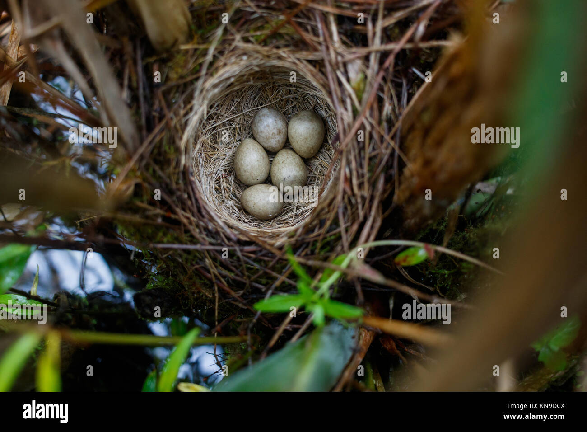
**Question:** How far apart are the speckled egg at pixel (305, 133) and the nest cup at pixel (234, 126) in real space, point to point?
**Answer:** Approximately 3.1cm.

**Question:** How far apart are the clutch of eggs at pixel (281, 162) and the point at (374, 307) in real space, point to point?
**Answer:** Approximately 7.5cm.

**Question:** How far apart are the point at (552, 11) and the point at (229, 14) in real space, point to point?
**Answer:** Approximately 9.2cm.

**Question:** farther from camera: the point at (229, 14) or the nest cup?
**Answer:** The nest cup is the farther one.

